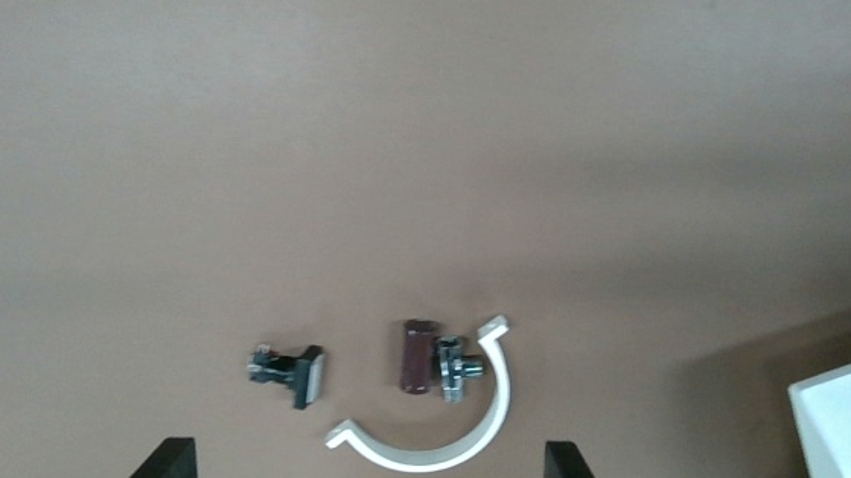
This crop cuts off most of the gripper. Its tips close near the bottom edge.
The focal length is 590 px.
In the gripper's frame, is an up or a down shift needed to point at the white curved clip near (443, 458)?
down
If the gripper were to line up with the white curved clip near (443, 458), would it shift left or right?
right
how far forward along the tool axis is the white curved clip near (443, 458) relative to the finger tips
372 millimetres
